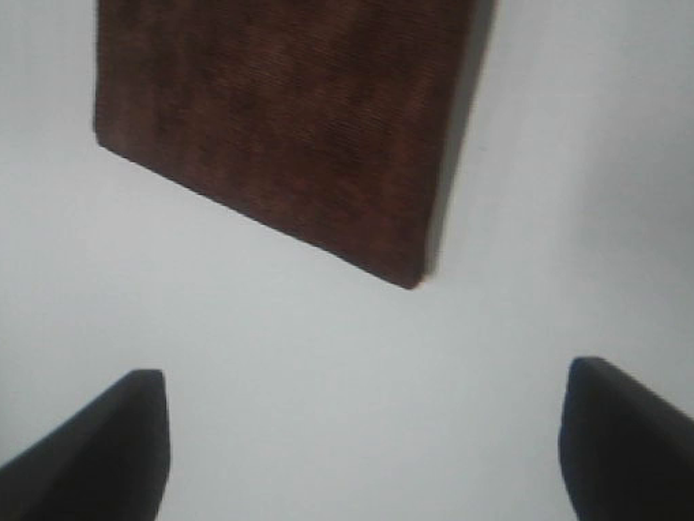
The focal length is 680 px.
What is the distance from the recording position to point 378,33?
20.7cm

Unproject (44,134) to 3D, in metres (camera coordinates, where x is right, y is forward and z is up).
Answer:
(-0.149, 0.339, 0.062)

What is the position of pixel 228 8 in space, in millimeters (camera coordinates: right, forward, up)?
(-42, 238, 88)

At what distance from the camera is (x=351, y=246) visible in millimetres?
234

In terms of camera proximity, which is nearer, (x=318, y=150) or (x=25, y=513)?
(x=25, y=513)

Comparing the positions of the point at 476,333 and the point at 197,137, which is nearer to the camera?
the point at 476,333

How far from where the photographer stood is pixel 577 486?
0.378ft

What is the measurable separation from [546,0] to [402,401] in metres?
0.141

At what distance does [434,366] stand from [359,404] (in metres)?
0.039

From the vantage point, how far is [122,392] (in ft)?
0.348

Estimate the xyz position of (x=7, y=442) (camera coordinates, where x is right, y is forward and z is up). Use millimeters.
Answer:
(-215, 445, -115)

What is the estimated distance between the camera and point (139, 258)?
317 millimetres

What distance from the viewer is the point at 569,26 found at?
0.184m

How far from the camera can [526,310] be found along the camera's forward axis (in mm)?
211

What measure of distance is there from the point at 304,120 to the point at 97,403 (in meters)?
0.147

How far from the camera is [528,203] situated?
0.203 metres

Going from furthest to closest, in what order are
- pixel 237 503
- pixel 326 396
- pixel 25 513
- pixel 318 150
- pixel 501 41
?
pixel 237 503 → pixel 326 396 → pixel 318 150 → pixel 501 41 → pixel 25 513

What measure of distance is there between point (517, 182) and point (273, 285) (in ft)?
0.363

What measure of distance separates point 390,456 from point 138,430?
0.165m

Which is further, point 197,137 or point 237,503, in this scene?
point 237,503

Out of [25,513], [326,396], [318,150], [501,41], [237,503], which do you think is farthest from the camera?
[237,503]

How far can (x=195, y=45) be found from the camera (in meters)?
0.252

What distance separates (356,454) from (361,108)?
0.134 metres
